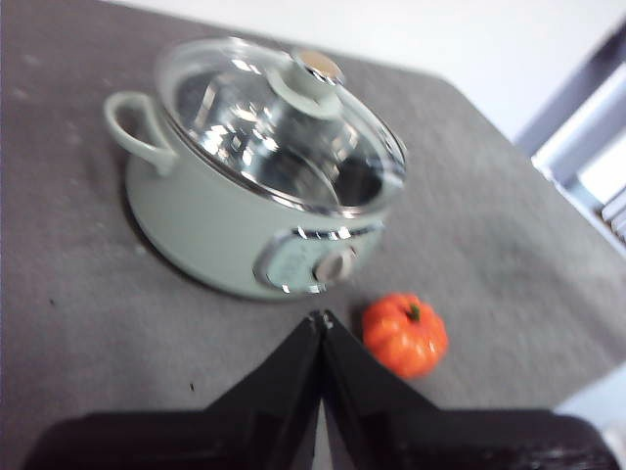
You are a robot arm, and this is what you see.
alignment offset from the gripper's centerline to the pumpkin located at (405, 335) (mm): right 78; down 157
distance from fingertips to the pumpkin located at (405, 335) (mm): 293
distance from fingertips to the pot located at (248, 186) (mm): 199
